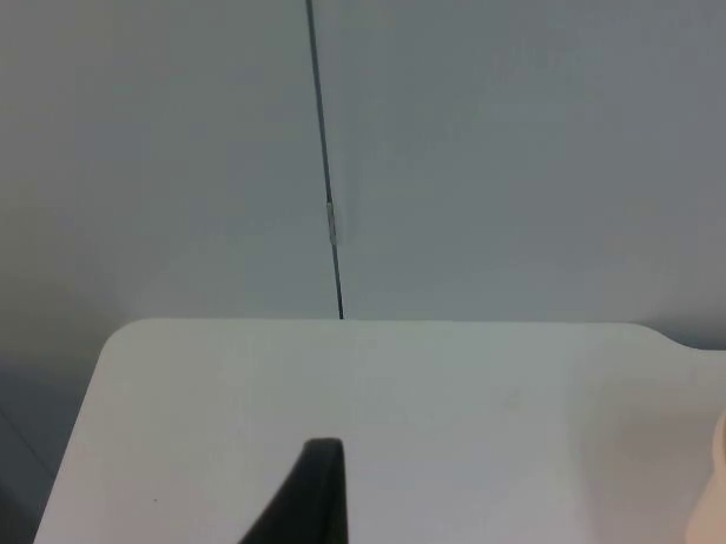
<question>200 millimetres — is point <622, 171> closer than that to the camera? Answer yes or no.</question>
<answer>No.</answer>
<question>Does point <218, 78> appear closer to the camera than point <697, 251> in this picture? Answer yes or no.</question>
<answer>Yes.</answer>
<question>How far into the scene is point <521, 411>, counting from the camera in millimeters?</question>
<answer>Roughly 592 millimetres from the viewpoint.</answer>
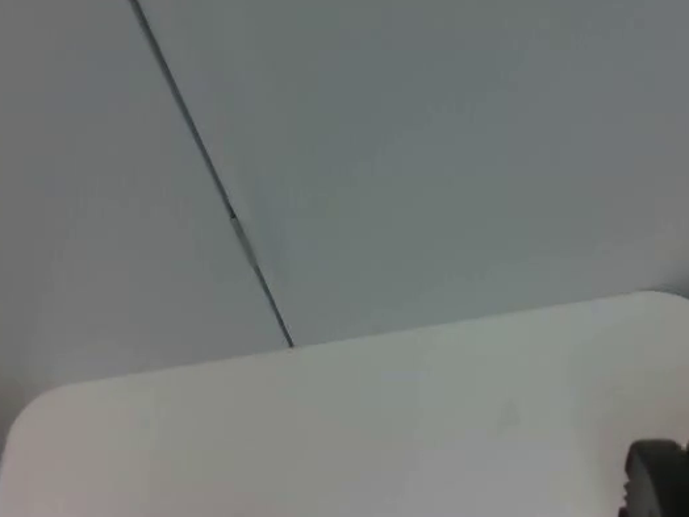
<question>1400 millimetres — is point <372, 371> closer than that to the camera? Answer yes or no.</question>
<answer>Yes.</answer>
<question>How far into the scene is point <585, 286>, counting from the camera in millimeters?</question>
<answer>Roughly 567 millimetres from the viewpoint.</answer>
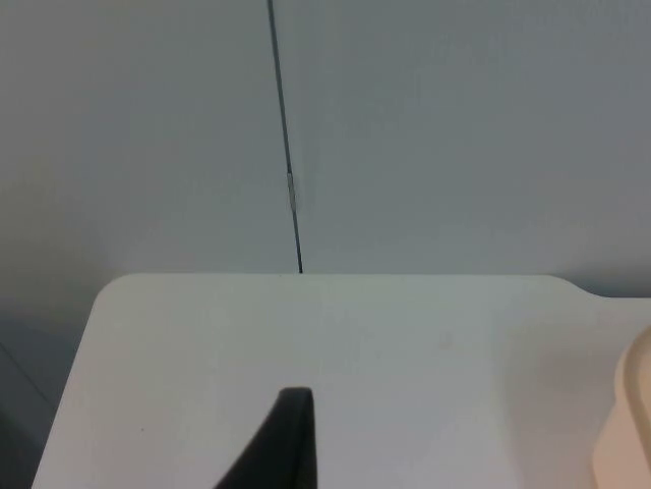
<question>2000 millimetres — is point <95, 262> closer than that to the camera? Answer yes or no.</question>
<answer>Yes.</answer>
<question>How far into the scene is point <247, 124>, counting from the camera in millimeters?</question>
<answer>Roughly 524 millimetres from the viewpoint.</answer>
